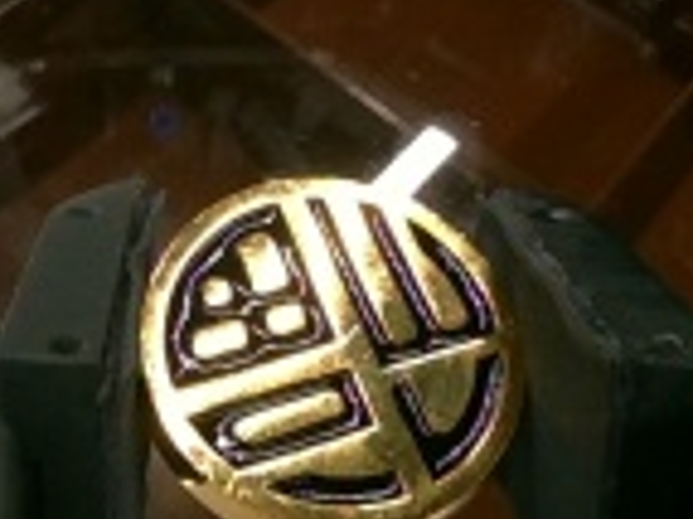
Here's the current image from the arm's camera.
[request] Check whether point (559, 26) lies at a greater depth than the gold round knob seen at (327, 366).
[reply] Yep.
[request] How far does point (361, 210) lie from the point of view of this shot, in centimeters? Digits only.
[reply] 9.8
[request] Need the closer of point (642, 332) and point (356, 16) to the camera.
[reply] point (642, 332)
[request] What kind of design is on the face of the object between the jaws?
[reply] Raised bars and shapes with dark recesses
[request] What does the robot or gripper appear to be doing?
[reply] It seems to be grasping or lining up to grasp a round metal object between its jaws.
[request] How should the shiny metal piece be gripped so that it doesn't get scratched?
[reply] Hold it gently by its outer rim and avoid rubbing its polished face.
